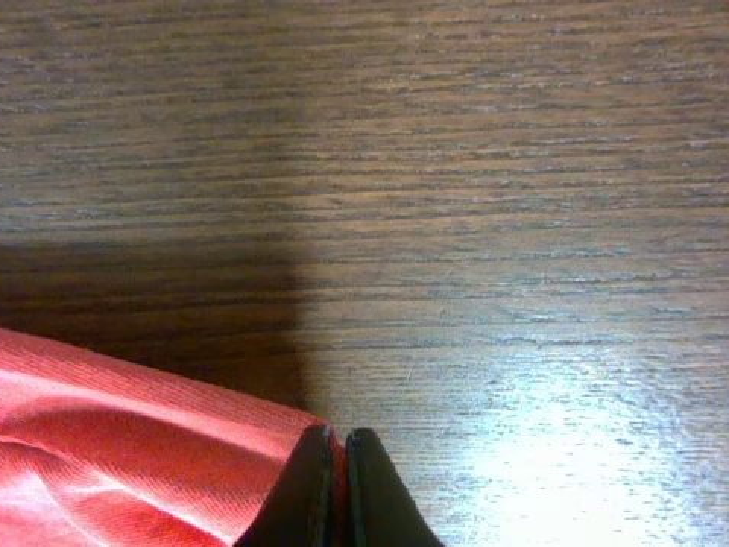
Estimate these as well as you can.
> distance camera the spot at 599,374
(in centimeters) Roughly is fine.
around 12 cm
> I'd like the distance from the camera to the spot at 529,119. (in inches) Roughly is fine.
around 4 in
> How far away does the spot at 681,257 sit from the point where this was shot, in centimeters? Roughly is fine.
around 12 cm
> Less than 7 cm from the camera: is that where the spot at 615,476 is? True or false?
false
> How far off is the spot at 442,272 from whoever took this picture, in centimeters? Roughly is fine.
around 12 cm
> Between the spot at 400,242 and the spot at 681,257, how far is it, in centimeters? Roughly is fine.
around 6 cm
